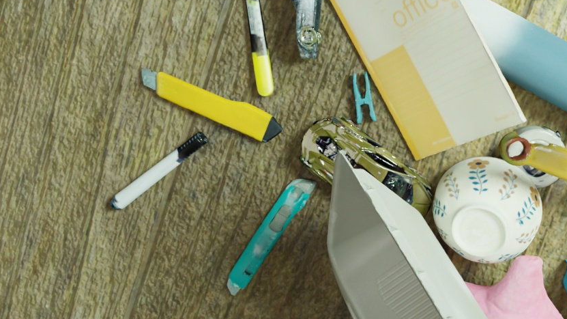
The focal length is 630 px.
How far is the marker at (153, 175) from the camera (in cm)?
69.6
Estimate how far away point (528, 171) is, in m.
0.646
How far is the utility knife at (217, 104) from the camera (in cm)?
69.0
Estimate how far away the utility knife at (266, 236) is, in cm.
69.7
